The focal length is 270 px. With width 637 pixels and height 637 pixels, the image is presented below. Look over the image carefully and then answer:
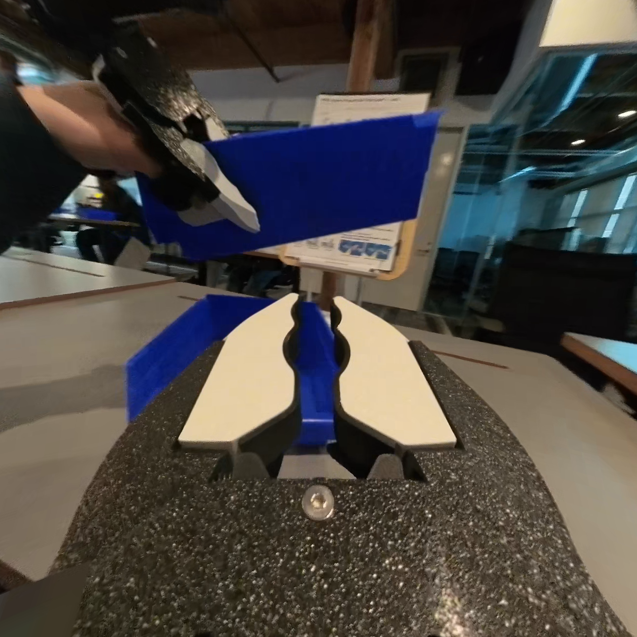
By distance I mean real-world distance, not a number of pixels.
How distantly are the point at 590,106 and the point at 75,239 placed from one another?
6523 mm

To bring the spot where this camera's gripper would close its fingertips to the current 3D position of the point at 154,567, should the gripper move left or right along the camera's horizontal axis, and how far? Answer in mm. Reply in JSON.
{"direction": "left", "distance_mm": 25}

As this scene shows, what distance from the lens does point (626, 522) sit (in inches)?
10.25

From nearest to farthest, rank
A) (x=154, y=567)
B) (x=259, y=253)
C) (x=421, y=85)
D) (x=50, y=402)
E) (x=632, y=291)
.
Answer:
(x=154, y=567)
(x=50, y=402)
(x=632, y=291)
(x=259, y=253)
(x=421, y=85)

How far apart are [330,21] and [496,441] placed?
4.78m

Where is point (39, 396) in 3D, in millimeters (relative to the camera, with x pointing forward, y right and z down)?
(333, -348, 97)

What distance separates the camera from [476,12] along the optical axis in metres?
2.70

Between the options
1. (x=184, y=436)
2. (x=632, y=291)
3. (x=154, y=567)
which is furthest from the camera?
(x=632, y=291)

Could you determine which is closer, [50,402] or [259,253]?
[50,402]

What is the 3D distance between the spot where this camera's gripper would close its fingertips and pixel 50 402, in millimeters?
389

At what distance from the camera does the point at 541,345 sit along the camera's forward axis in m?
1.08

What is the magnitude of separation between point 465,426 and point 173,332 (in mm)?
347

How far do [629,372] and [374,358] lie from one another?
2.191 feet

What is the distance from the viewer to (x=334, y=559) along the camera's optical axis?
0.137 ft

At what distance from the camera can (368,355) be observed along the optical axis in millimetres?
88

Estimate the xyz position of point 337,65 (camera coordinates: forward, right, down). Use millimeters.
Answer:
(3462, 243, -3273)

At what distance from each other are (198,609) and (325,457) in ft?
0.92

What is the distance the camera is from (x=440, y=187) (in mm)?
3556

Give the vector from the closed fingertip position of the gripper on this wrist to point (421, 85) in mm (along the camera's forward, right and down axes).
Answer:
(3106, 1256, -2823)

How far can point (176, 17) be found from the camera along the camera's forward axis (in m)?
3.38

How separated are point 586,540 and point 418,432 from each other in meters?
0.33

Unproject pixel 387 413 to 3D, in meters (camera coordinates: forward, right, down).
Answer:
(0.069, 0.018, 0.025)

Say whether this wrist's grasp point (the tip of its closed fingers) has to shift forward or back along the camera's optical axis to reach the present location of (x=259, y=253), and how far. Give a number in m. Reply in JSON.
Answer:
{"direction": "forward", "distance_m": 1.860}

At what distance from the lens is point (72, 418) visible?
0.30m

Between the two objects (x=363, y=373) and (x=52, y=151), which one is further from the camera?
(x=52, y=151)

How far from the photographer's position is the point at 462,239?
3.66 metres

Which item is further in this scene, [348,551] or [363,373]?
[363,373]
